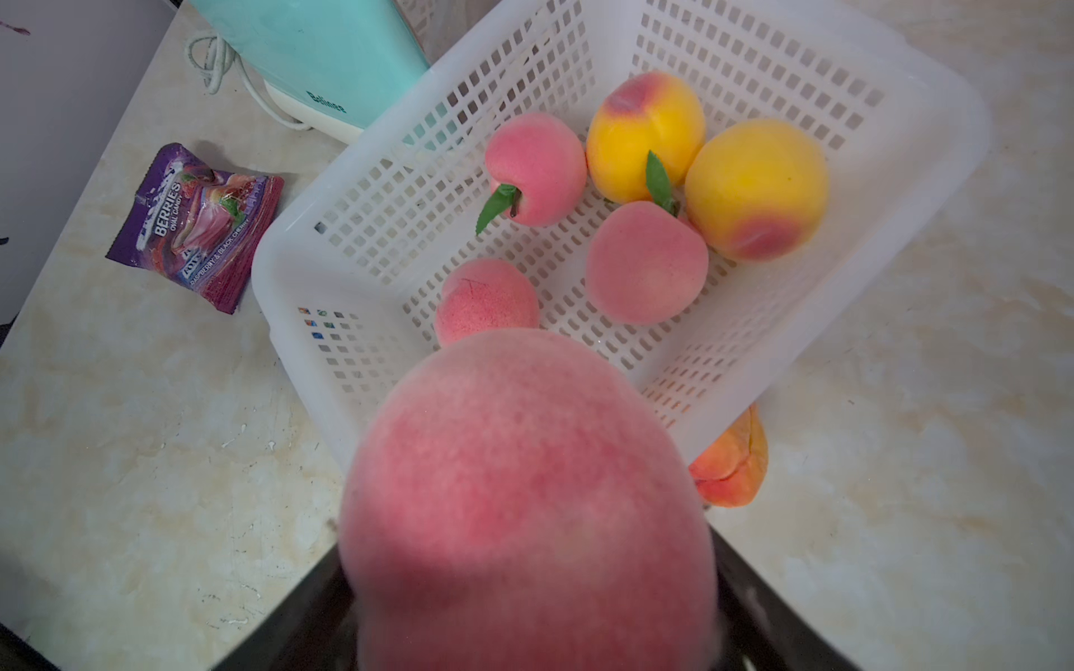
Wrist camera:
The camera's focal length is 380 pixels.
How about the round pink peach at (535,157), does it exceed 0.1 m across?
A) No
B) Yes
A)

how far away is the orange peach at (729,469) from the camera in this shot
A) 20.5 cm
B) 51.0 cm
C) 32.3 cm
A)

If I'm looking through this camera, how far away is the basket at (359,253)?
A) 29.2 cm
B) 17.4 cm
A)

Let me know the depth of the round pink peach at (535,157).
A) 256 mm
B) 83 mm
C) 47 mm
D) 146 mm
A)

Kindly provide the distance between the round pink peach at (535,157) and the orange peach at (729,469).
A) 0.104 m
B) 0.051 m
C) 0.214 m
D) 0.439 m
C)

